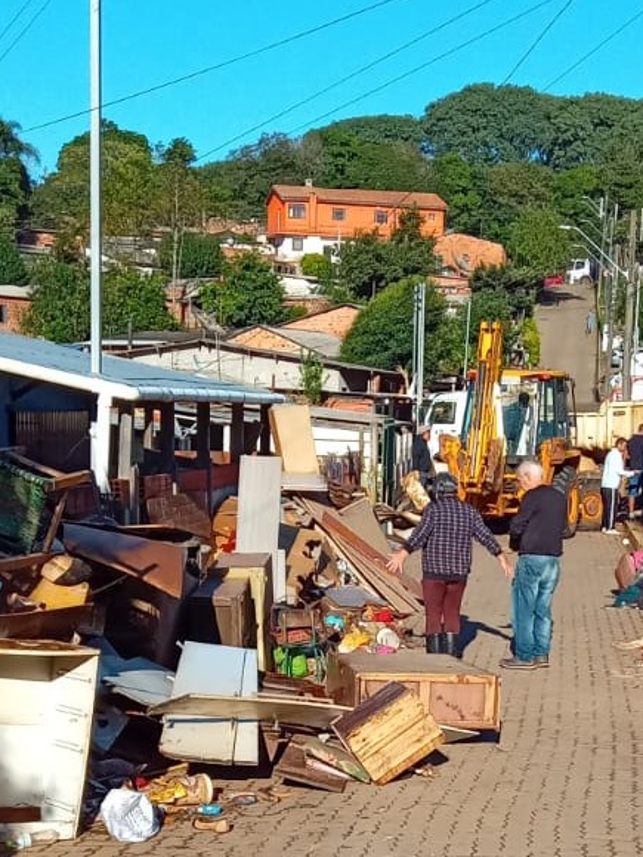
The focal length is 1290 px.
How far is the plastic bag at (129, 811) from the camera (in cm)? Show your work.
Opposite edges: (99, 814), (158, 815)
Real size ≈ 31.5 cm
Apparent size = sqrt((158 - 99)^2 + (815 - 814)^2) = 59 px
Depth = focal length * real size / apparent size = 1290 * 31.5 / 59 = 688.7 cm
